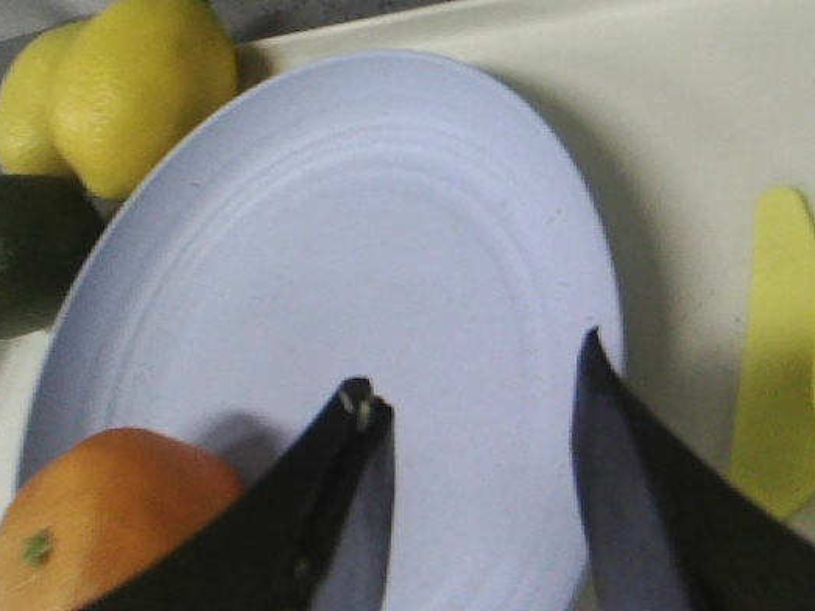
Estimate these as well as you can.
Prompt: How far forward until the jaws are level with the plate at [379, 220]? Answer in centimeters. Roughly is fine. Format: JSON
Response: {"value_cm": 15}

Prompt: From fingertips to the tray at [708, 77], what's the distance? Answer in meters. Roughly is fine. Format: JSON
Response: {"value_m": 0.14}

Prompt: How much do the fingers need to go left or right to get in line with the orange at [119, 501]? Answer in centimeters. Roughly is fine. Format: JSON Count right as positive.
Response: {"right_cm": -9}

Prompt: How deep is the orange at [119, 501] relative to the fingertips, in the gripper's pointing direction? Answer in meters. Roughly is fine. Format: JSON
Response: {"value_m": 0.06}

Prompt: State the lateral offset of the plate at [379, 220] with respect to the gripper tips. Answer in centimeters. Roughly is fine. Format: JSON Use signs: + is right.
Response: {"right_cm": -3}

